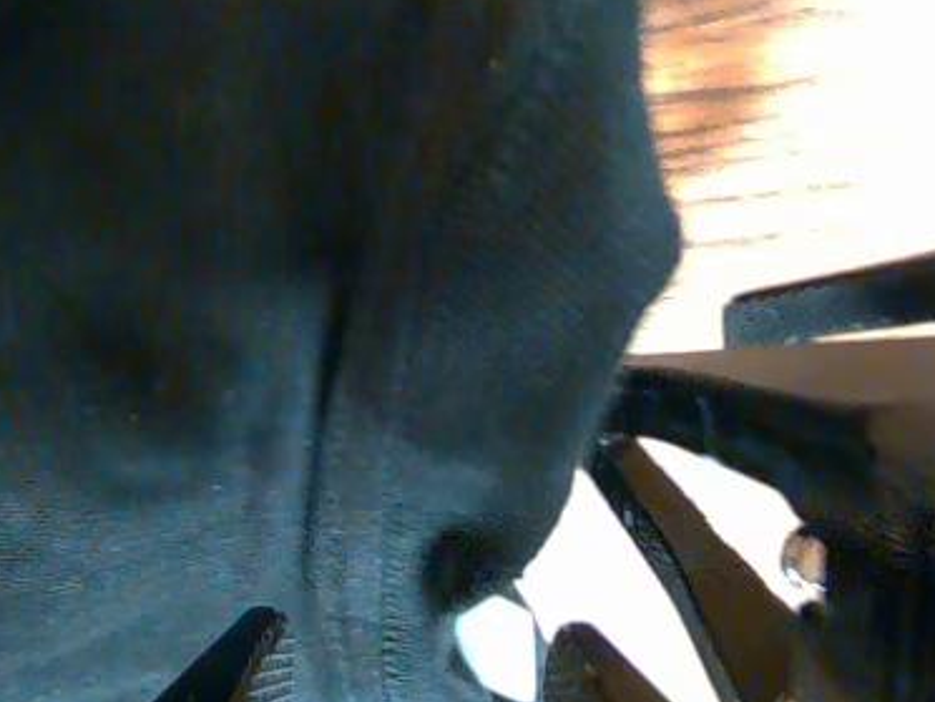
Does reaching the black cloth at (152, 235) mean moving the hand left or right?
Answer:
left
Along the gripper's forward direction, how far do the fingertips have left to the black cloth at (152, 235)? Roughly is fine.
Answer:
3 inches
